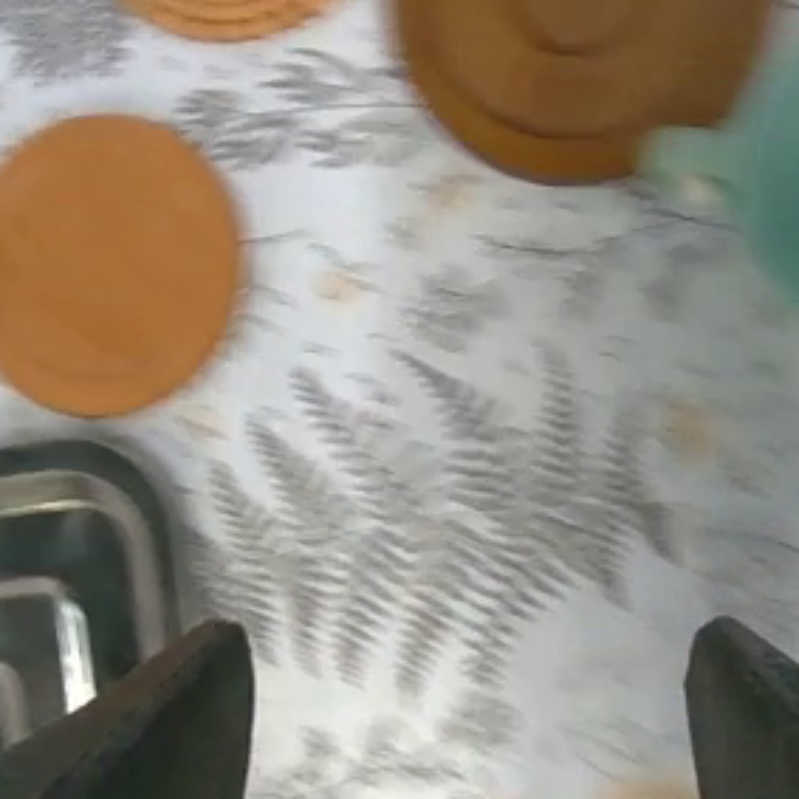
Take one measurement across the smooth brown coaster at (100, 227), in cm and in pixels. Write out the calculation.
Physical size: about 8.9 cm
Edges: (101, 117), (101, 416)
Size in the image = 416 - 117 = 299 px
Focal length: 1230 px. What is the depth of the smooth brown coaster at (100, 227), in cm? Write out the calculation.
Distance = focal length * physical size / size in the image = 1230 * 8.9 / 299 = 36.6 cm
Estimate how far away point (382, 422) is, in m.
0.354
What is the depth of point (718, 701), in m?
0.130
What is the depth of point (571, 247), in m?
0.346
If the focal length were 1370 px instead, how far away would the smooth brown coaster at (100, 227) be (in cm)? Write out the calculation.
Distance = focal length * physical size / size in the image = 1370 * 8.9 / 299 = 40.8 cm
